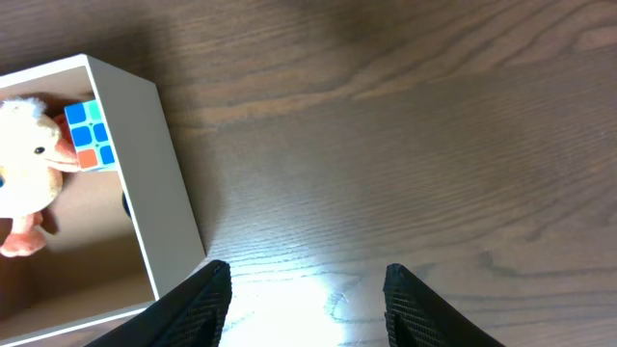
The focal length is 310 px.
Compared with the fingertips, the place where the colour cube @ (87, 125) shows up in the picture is higher.
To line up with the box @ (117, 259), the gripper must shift left.
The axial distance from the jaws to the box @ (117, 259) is 18.2 cm.
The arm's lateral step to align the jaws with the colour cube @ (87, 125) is 18.2 cm to the left.
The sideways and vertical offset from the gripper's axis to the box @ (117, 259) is 19.6 cm to the left and 14.5 cm down.
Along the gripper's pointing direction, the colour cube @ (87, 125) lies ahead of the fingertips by 17.7 cm.
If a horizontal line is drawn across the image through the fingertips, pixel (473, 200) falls above it.
